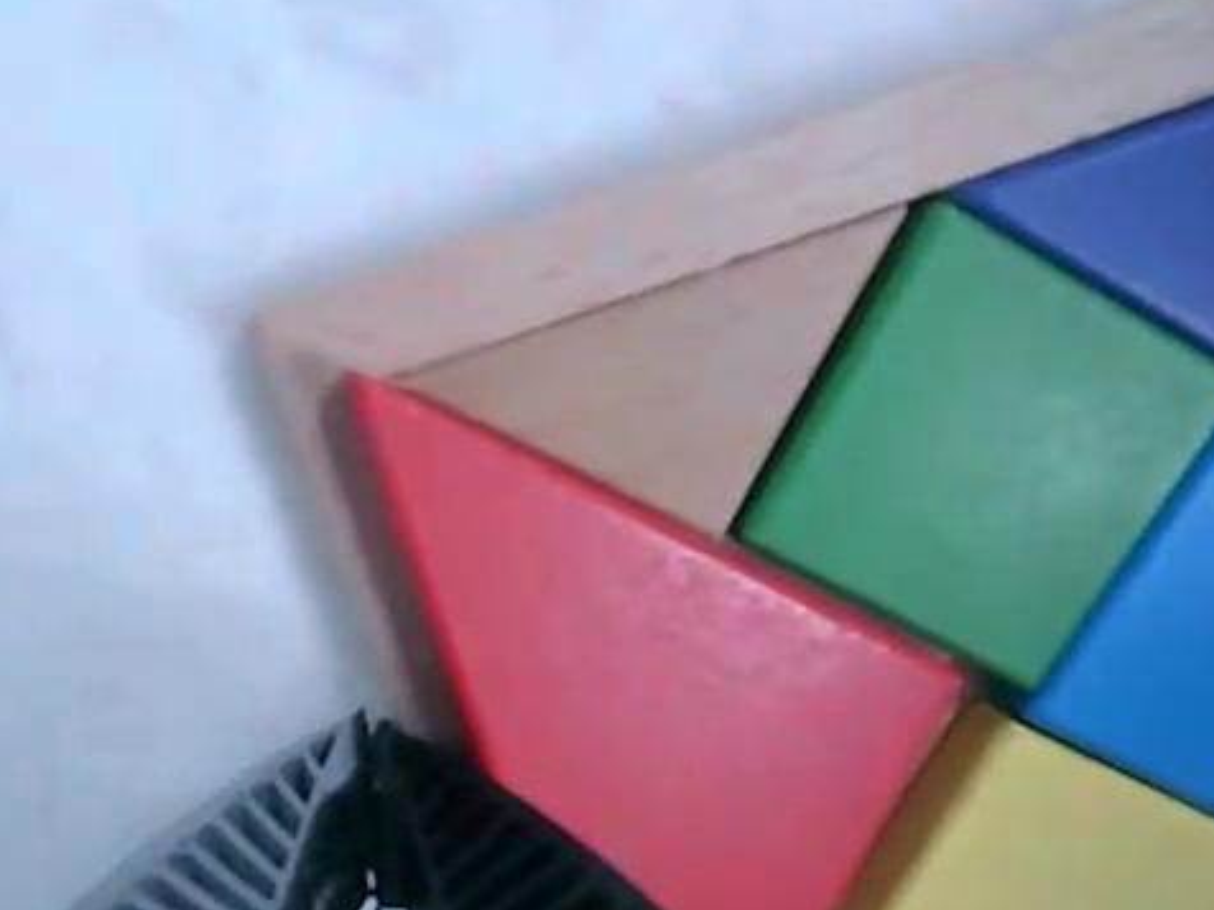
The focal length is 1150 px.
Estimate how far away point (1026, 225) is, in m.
0.104
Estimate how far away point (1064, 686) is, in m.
0.117
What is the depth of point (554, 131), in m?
0.108
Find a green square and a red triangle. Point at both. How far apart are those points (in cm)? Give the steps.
Green square: pixel (995, 426), depth ≈ 11.1 cm
Red triangle: pixel (689, 707), depth ≈ 12.0 cm
Gap across the image ≈ 3.9 cm
Depth gap = 12.0 − 11.1 = 0.9 cm
Total distance = √(gap across the image² + depth gap²) = √(3.9² + 0.9²) = 4.0 cm
